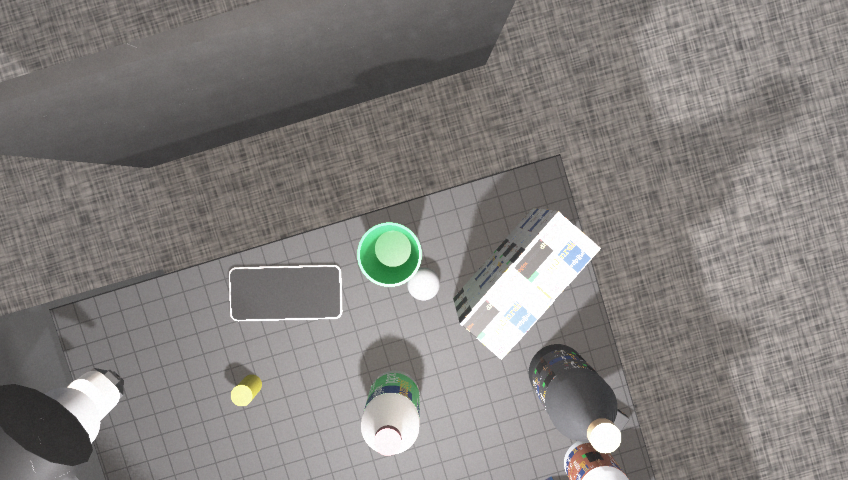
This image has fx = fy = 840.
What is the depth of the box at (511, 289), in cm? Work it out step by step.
Real size ~ 16.0 cm
Endpoints: (472, 334), (571, 222)
Size in pixels = sqrt((571 - 472)**2 + (334 - 222)**2) = 149 px
Depth = focal length * real size / size in pixels = 840 * 16.0 / 149 = 90.2 cm
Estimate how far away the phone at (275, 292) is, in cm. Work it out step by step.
Real size ~ 14.6 cm
Endpoints: (230, 294), (341, 291)
Size in pixels = sqrt((341 - 230)**2 + (294 - 291)**2) = 111 px
Depth = focal length * real size / size in pixels = 840 * 14.6 / 111 = 110.5 cm
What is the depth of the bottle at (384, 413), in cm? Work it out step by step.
Real size ~ 6.5 cm
Endpoints: (363, 413), (419, 413)
Size in pixels = 419 - 363 = 56 px
Depth = focal length * real size / size in pixels = 840 * 6.5 / 56 = 97.5 cm
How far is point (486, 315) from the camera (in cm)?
89.4
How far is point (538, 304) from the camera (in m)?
0.893
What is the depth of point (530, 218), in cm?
104.1
